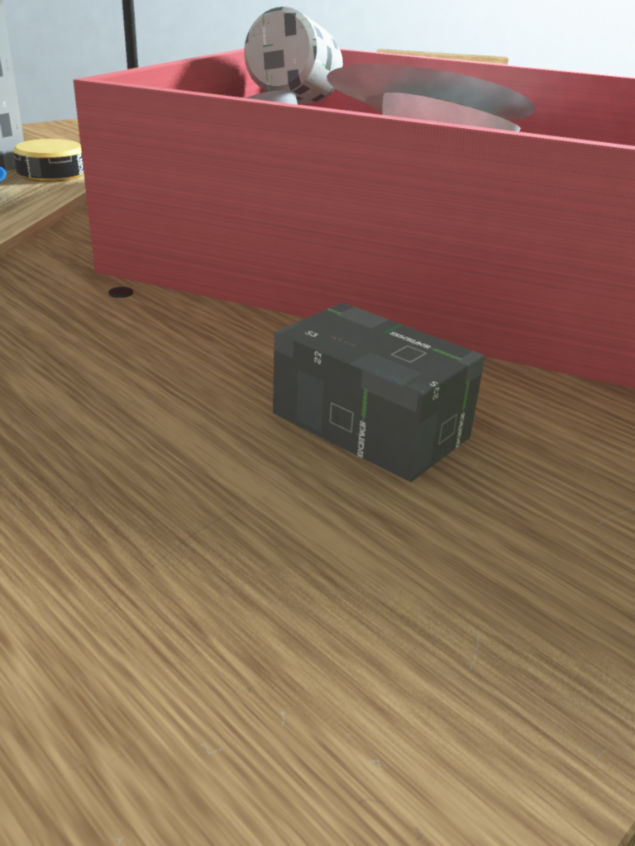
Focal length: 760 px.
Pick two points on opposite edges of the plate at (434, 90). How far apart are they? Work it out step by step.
Real size ≈ 20.3 cm
Endpoints: (330, 83), (526, 97)
Apparent size = √((526 - 330)² + (97 - 83)²) = 196 px
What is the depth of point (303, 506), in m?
0.439
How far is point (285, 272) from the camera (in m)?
0.649
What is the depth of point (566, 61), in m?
2.800
